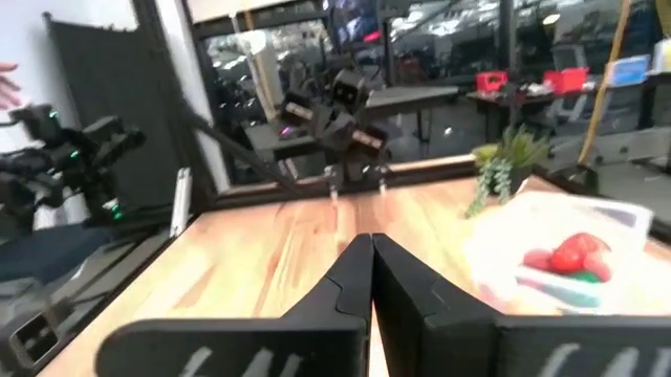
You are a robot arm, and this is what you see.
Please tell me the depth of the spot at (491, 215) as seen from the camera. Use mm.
568 mm or so.

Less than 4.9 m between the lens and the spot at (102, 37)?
Yes.

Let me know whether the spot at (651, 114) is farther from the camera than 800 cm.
No.

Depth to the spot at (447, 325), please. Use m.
The spot at (447, 325) sits about 0.050 m away.

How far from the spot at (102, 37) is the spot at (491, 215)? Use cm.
They're about 342.1 cm apart.

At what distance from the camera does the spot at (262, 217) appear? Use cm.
That's 70.7 cm.

